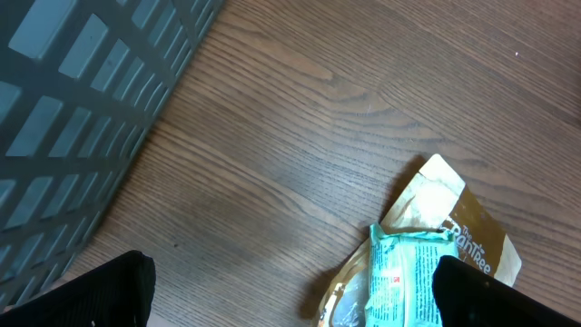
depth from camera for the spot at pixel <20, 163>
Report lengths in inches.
5.0 inches.

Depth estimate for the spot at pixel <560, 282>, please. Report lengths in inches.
12.2 inches.

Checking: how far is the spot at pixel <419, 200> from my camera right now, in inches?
10.6 inches.

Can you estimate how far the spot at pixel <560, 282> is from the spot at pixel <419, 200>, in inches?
7.7 inches.

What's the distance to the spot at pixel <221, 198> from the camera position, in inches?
11.1 inches.

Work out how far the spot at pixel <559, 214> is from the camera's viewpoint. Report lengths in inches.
12.3 inches.

